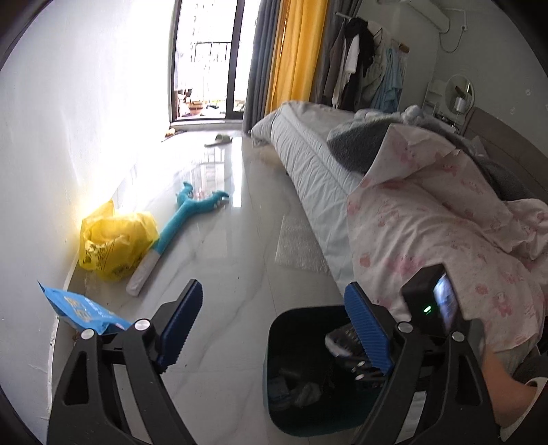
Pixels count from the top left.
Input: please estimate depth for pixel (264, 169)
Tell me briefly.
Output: The distance between the lens and pixel (264, 169) is 130.7 cm.
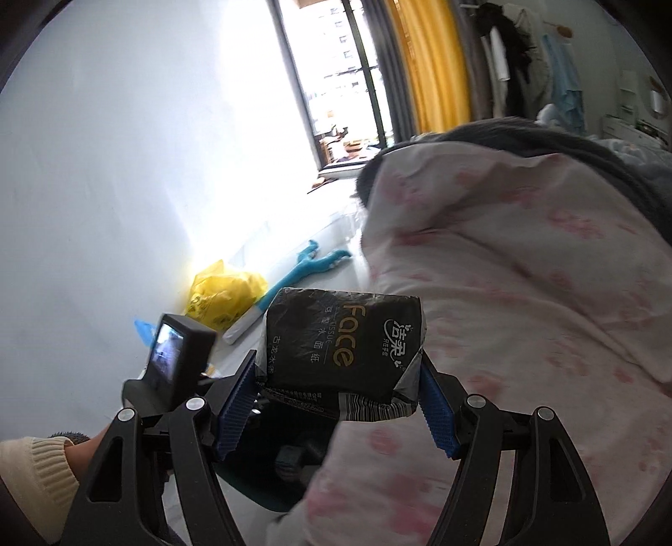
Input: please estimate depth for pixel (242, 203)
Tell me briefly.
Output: The distance between the lens and pixel (242, 203) is 131.1 cm.
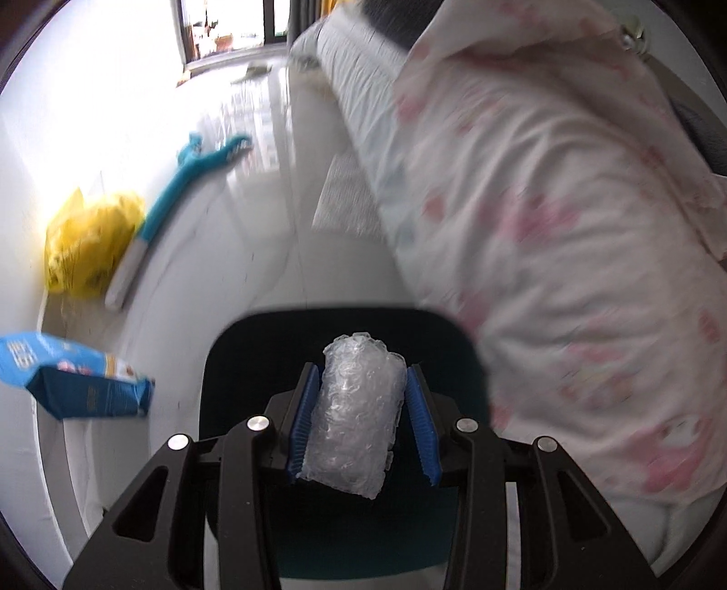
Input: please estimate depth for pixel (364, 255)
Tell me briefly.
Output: The distance between the lens and pixel (364, 255) is 58.5 cm.
